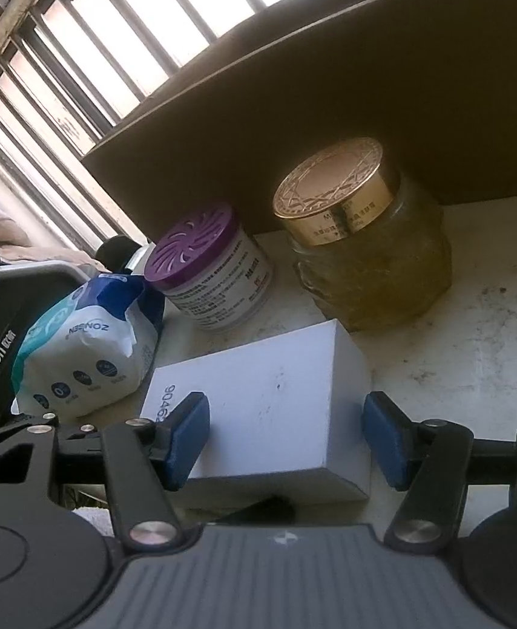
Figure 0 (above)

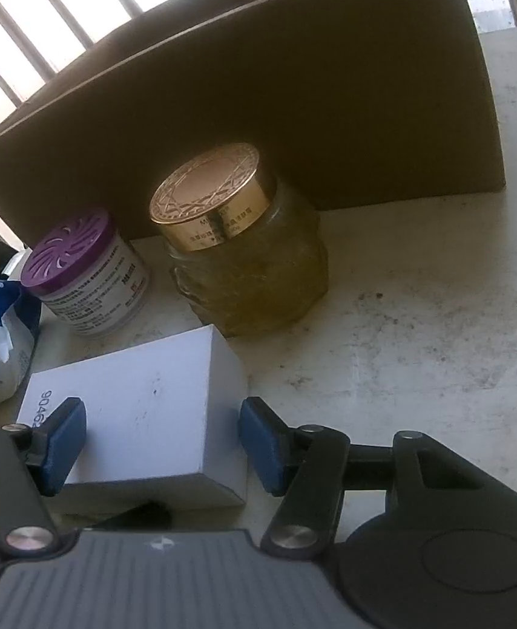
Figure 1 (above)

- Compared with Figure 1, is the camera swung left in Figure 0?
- yes
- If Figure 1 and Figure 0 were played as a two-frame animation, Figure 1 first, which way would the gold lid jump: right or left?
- right
